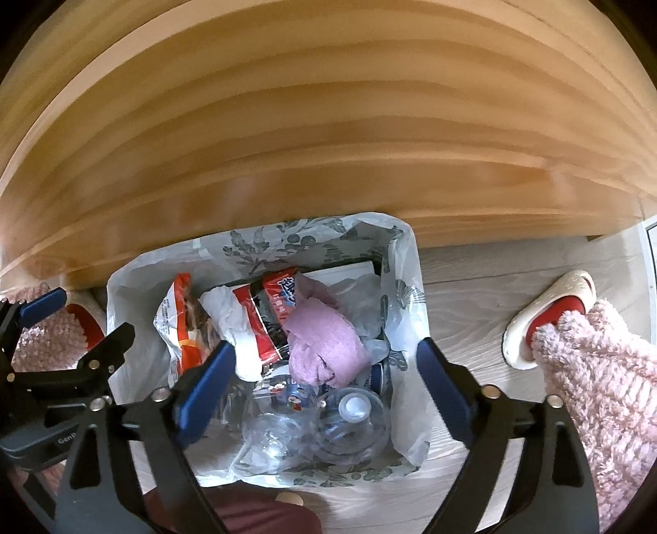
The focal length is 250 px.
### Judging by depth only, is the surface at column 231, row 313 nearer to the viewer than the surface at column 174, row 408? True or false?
False

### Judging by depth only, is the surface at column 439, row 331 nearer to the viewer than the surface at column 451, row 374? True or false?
False

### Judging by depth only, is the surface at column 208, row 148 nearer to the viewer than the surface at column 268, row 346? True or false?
True

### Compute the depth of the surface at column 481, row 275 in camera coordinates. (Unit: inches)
13.5 inches

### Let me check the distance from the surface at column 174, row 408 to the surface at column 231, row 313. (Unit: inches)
6.4 inches

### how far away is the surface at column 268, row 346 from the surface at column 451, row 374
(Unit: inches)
6.7 inches

